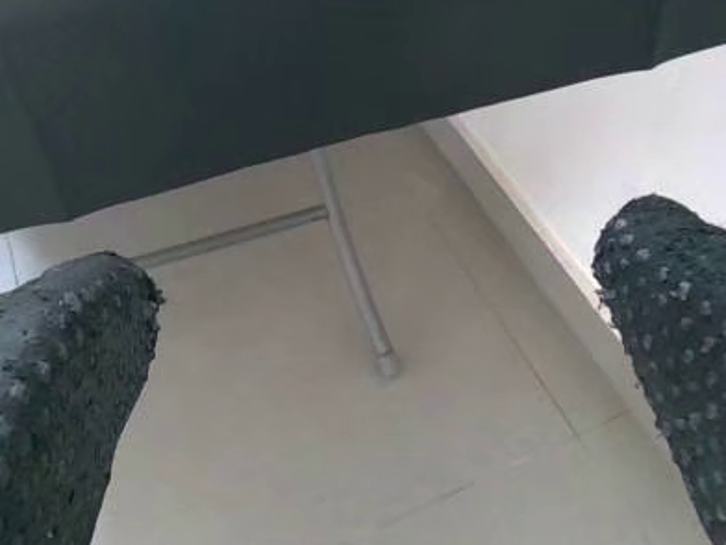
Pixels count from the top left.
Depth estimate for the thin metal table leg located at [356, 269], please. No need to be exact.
95 centimetres
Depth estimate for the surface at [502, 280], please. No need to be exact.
103 centimetres
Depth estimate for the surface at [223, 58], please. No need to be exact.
31 centimetres
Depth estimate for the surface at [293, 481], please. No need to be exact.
88 centimetres
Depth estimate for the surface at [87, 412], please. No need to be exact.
8 centimetres
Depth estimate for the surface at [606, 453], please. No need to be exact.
91 centimetres
